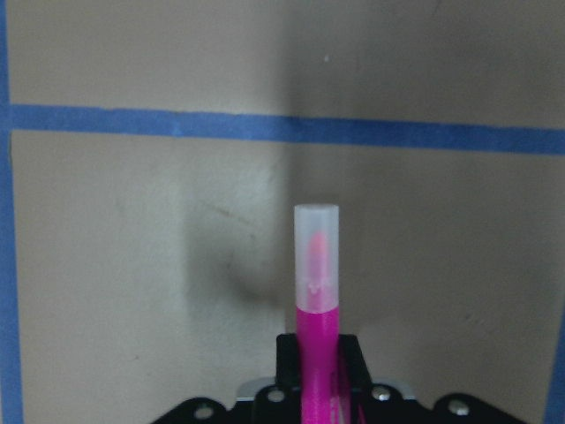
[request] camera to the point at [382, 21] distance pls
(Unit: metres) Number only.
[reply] 0.152
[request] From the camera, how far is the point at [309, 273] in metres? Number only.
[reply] 0.150
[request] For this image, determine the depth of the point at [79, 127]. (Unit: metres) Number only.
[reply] 0.162
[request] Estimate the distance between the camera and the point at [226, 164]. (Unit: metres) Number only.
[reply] 0.164
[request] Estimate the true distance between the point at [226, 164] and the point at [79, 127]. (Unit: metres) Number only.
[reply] 0.059
